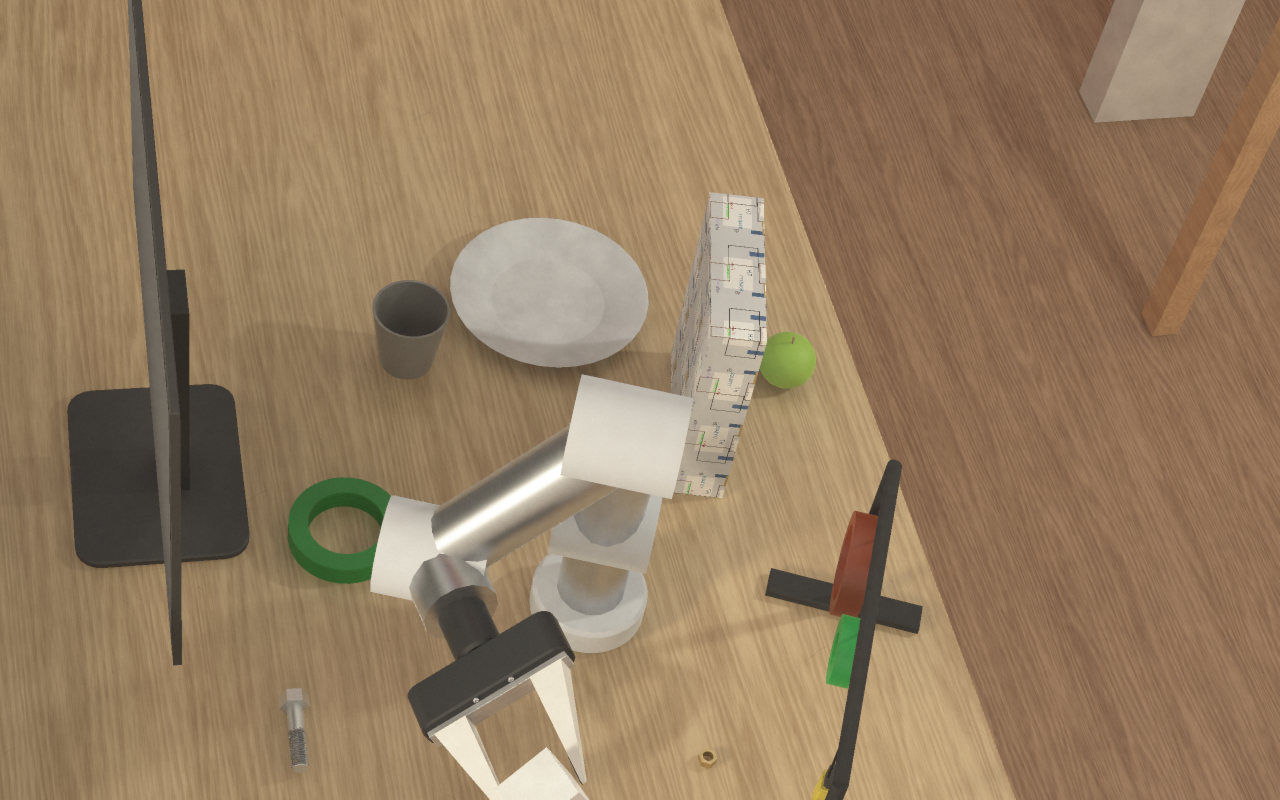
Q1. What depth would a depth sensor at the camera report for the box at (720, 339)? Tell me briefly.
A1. 2.29m, roughly.

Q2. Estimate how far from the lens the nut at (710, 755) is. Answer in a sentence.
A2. The nut at (710, 755) sits about 2.28m away.

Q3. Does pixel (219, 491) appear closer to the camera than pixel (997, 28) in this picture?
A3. Yes

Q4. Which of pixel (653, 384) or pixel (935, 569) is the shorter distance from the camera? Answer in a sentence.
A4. Pixel (653, 384) sits closer.

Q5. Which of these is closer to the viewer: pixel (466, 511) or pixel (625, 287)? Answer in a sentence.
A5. It's pixel (466, 511).

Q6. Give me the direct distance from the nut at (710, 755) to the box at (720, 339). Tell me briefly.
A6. Close to 0.40m.

